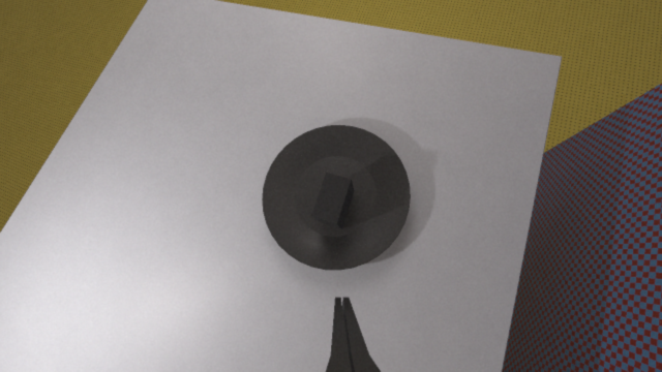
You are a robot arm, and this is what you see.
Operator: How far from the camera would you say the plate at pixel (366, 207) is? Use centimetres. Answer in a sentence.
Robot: From where the picture was taken, the plate at pixel (366, 207) is about 45.8 centimetres away.
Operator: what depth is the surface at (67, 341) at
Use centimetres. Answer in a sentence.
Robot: Along the camera's viewing axis, the surface at (67, 341) is 47.5 centimetres out.
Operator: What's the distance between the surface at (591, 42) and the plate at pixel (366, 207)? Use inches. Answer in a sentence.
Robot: From the surface at (591, 42) to the plate at pixel (366, 207) it is 75.9 inches.
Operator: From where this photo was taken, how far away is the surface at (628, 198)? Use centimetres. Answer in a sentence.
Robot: The surface at (628, 198) sits 47.2 centimetres from the camera.
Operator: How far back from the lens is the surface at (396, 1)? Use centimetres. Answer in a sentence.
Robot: From the lens, the surface at (396, 1) is about 172.1 centimetres away.
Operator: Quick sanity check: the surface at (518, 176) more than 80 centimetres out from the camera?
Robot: No.
